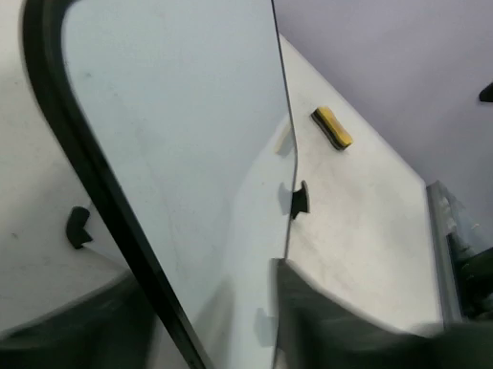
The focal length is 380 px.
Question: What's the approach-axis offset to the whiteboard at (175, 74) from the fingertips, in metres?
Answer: Around 0.033 m forward.

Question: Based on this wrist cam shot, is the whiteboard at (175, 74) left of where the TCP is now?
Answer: Yes.

